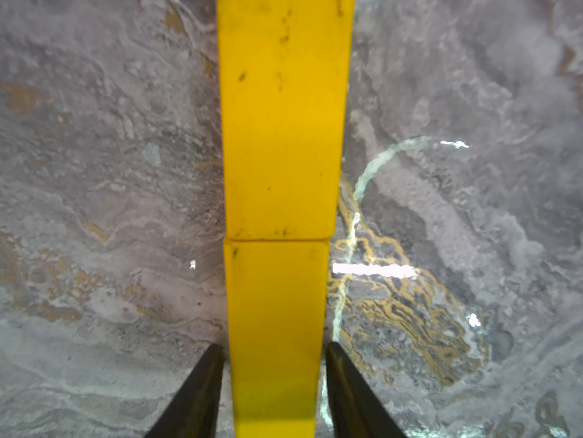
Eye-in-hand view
Question: side-to-side offset of the bright yellow rectangular wooden block at (283, 40) from fingertips
Answer in millimeters.
Answer: 2 millimeters to the right

Question: My hand camera: how far up or down to the bright yellow rectangular wooden block at (283, 40) from my aim?
A. 96 millimeters down
B. 96 millimeters up
Answer: B.

